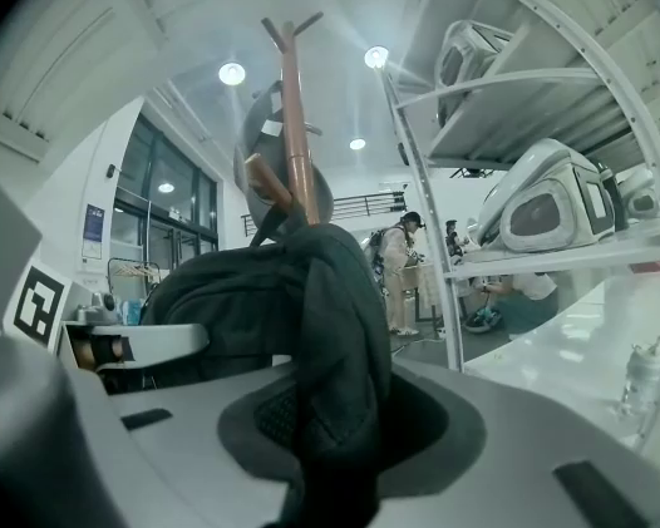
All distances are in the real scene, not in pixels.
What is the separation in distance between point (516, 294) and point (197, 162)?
21.410 ft

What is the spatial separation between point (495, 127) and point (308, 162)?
644 mm

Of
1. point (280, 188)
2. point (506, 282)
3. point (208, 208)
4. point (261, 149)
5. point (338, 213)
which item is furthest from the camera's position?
point (338, 213)

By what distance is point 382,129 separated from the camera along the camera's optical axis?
4.227 m

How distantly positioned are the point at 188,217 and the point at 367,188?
511.2 cm

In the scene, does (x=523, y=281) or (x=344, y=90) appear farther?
(x=344, y=90)

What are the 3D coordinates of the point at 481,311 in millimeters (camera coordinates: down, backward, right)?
(490, -1538, 1523)

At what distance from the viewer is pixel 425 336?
171.3 centimetres

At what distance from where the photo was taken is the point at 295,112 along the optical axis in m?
0.246

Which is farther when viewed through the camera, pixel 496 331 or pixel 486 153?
pixel 496 331

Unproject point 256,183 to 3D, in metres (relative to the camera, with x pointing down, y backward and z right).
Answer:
(-0.076, -0.171, -0.071)

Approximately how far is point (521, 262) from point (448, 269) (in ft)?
0.882

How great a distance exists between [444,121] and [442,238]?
397 mm

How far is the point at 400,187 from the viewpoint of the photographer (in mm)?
5843

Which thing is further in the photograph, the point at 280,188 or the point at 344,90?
the point at 344,90

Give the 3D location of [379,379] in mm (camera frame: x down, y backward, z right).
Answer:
(55, -79, 22)

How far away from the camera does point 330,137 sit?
446.0cm

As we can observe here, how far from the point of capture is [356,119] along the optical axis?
3944mm

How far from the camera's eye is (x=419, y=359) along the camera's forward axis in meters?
1.343

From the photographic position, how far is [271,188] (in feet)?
0.568

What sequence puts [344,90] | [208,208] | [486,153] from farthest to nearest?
[208,208] > [344,90] > [486,153]

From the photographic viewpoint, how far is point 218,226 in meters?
5.158

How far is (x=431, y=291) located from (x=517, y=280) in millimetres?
767
